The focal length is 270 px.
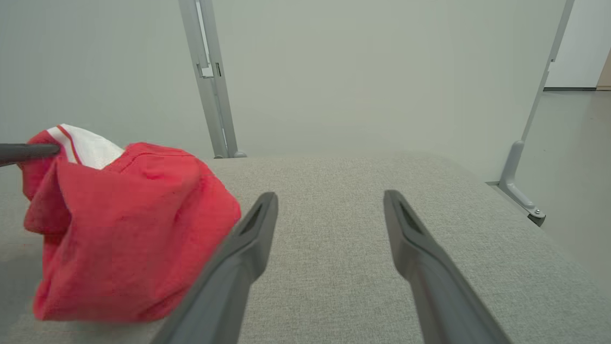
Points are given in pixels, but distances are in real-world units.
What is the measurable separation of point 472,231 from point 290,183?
0.813ft

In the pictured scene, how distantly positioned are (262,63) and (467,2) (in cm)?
57.8

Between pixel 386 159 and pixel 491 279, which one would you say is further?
pixel 386 159

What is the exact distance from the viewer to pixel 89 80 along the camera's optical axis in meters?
0.735

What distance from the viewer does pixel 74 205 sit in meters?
0.176

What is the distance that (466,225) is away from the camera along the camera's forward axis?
0.312 meters

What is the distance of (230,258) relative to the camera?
0.078 metres

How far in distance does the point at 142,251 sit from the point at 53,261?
0.051 m

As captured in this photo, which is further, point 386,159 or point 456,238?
point 386,159

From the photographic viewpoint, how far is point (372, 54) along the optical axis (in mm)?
745

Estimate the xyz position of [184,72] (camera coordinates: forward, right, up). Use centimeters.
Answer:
(74.0, -32.6, 26.9)

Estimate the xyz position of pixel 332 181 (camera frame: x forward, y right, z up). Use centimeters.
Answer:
(41.0, 4.3, -1.5)

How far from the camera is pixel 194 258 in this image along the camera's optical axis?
0.239 m

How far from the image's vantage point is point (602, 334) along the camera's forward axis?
0.191m

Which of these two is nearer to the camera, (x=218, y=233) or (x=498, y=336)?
(x=498, y=336)

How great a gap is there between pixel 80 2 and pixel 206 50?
30.4 cm

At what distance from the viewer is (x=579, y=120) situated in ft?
6.049

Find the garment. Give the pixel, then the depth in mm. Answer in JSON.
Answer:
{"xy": [125, 233], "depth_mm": 190}
